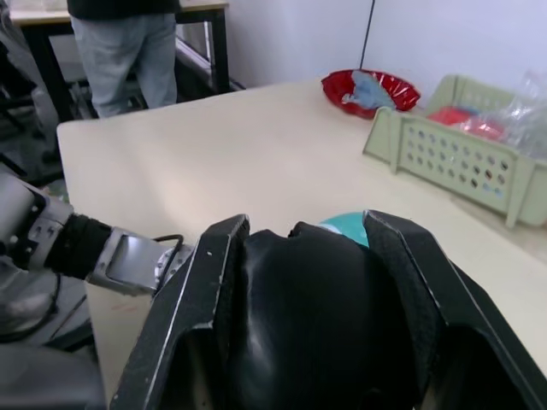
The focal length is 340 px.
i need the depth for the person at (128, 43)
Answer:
115.4 centimeters
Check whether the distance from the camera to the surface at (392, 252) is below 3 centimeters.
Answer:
no
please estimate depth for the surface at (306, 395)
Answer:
6.1 centimeters
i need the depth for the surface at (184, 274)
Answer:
6.9 centimeters
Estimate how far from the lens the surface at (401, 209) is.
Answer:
53.7 centimeters
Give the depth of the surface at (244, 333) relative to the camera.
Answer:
6.6 centimeters
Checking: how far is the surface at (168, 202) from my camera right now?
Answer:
54.8 centimeters
